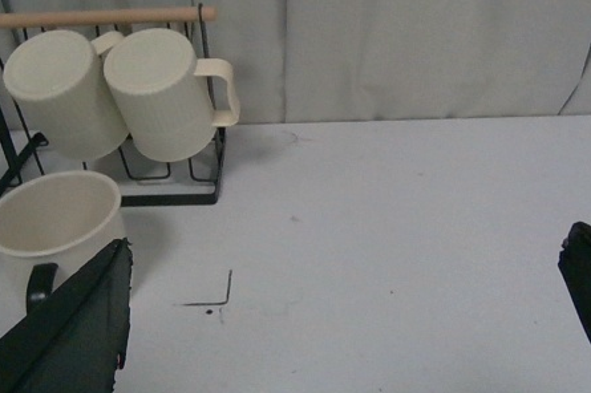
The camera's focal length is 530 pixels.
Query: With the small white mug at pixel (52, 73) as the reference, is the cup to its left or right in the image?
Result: right
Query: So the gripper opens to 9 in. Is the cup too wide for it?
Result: no
